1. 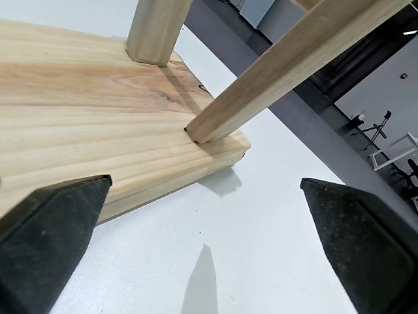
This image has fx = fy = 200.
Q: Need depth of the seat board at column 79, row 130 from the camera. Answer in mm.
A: 114
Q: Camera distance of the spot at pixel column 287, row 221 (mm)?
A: 206
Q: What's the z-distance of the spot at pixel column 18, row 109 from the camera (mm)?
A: 102
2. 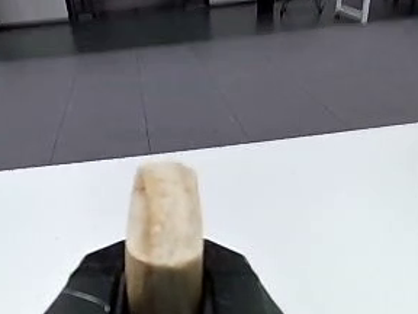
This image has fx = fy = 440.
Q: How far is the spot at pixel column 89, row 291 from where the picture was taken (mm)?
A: 71
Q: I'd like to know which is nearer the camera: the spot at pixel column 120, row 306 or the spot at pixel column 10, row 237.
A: spot at pixel column 120, row 306
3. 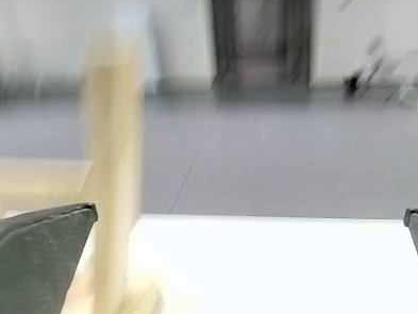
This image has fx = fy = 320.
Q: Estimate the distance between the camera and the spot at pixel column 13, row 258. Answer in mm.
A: 68
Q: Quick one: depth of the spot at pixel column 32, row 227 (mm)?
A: 75
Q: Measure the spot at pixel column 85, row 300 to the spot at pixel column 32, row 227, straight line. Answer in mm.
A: 277
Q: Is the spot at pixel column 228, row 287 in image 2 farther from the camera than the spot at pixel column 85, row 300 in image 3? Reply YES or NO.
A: NO
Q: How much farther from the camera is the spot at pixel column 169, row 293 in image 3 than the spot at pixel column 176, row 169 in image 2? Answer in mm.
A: 221
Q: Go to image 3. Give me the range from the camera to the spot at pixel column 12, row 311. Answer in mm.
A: 66
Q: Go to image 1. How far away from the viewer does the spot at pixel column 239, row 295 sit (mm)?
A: 134
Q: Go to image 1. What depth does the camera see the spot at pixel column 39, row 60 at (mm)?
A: 128
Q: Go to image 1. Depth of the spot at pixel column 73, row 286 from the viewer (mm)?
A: 95
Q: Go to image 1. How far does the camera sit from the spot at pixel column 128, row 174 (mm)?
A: 114
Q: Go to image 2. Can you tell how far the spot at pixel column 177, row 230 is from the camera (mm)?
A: 74
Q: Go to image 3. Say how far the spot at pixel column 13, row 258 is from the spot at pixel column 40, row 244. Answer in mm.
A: 9
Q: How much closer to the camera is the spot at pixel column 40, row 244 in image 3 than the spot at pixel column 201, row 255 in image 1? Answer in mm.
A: 59
